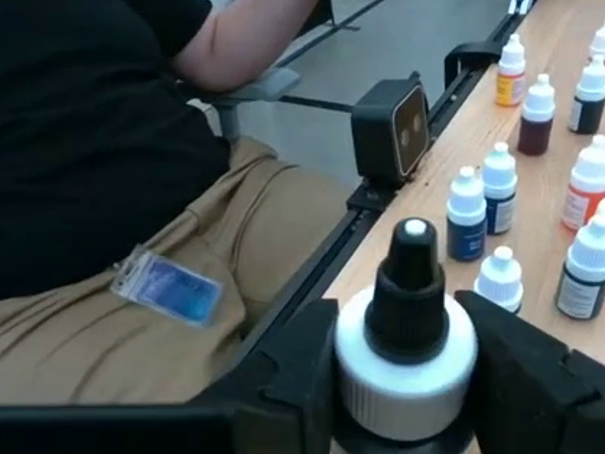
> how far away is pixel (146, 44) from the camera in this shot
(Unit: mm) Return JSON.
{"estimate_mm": 645}
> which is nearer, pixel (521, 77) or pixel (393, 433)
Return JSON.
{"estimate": "pixel (393, 433)"}
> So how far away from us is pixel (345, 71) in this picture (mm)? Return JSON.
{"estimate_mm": 2585}
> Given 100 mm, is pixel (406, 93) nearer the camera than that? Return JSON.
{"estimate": false}
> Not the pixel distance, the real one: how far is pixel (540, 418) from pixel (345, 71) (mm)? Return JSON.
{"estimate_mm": 2682}
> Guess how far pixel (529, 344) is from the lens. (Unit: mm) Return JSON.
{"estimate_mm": 73}
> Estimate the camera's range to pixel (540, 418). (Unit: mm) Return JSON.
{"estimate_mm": 63}
